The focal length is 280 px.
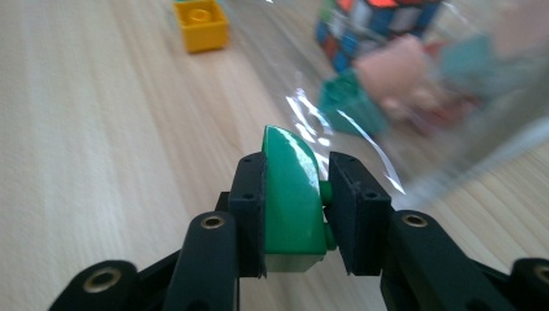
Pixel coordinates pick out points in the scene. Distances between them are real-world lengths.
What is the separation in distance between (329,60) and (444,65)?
0.079 meters

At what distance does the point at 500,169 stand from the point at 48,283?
0.826ft

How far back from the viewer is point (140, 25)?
0.710 ft

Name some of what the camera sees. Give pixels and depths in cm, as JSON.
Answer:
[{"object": "orange brick", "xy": [202, 23], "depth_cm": 19.0}, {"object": "green brick", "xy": [291, 195], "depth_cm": 9.2}, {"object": "colour cube", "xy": [378, 22], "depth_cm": 16.6}]

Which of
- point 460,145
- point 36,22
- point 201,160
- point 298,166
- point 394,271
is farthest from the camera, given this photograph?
point 36,22

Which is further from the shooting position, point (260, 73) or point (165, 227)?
point (260, 73)

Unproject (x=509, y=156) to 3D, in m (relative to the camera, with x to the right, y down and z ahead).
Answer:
(0.153, 0.000, 0.181)

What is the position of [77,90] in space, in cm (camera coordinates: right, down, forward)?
(-12.4, -4.1, 17.6)

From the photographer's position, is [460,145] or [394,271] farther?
[460,145]

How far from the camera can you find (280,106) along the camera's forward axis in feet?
0.613

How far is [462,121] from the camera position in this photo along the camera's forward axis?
19.8 cm

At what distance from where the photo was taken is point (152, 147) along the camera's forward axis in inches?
6.29

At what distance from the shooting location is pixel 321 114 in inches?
7.15

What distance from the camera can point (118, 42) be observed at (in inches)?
8.01

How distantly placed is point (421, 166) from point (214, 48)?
16.5 centimetres

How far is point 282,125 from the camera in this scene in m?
0.179

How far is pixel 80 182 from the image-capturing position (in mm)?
144

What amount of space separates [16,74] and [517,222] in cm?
31.5
